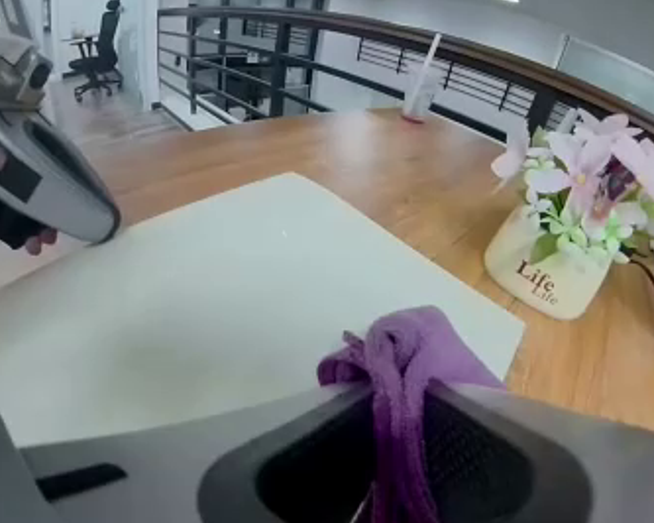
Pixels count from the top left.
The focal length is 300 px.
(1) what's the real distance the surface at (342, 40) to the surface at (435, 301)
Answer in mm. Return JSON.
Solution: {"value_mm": 7027}
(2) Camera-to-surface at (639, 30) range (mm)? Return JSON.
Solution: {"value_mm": 2031}
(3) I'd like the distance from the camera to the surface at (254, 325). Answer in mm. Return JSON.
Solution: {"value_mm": 157}
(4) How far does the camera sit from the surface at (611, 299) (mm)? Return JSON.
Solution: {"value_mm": 261}
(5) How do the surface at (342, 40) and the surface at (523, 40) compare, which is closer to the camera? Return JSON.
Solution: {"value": "surface at (523, 40)"}
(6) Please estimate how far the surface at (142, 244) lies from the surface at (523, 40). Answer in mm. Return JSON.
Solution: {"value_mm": 6279}
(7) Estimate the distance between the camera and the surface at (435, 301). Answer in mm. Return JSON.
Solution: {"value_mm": 176}
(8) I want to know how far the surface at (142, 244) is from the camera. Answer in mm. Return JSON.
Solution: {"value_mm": 192}
